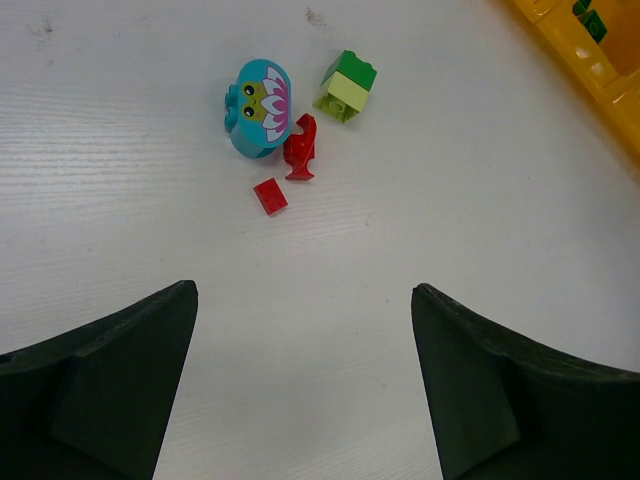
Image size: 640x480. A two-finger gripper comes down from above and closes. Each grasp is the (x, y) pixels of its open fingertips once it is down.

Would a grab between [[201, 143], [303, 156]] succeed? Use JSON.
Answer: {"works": false, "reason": "blocked"}

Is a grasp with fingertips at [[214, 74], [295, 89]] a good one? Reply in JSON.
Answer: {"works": true}

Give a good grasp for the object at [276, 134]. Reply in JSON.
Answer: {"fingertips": [[238, 65], [254, 166]]}

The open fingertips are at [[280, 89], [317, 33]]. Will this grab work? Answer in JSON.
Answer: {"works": false, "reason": "misses"}

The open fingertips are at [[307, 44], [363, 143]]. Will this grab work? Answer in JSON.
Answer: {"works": true}

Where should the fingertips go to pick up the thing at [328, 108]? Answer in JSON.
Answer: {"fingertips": [[311, 73], [366, 109]]}

